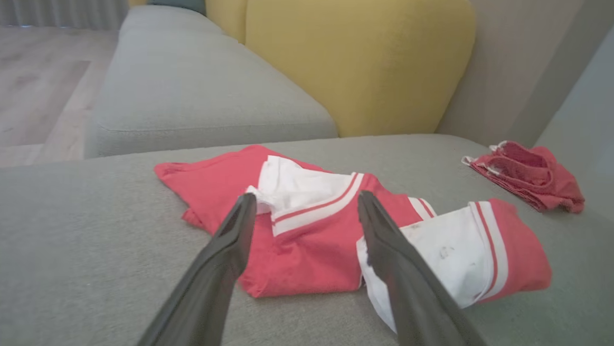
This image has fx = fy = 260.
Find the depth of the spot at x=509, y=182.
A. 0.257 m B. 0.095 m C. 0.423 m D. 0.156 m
C.
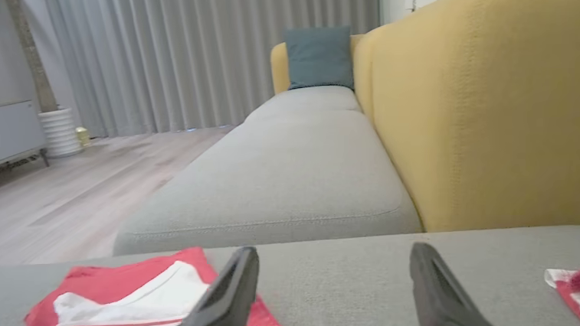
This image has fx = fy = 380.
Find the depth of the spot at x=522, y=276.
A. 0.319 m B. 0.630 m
A.
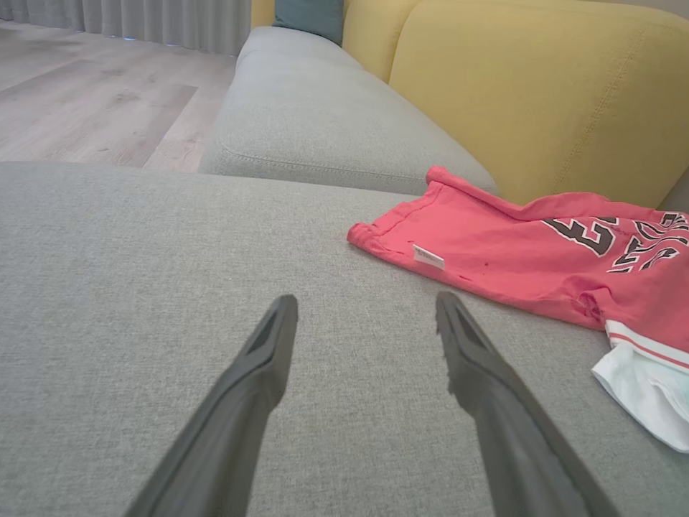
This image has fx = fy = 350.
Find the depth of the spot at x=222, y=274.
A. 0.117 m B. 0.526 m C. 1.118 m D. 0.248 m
D.
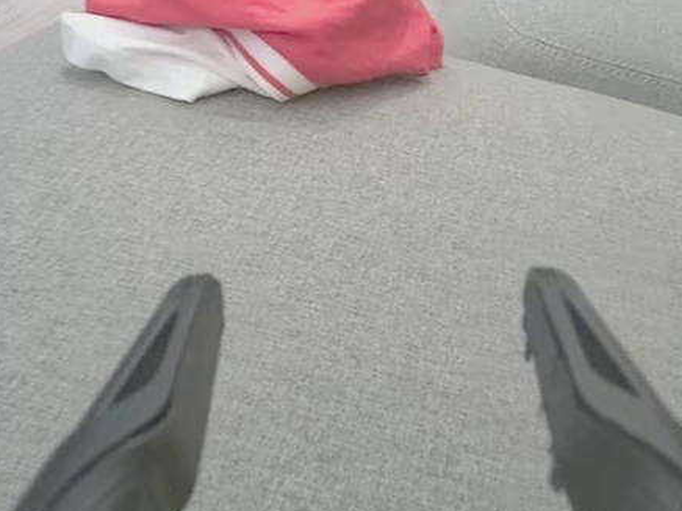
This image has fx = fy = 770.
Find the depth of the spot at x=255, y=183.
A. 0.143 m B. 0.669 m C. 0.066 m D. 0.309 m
D.
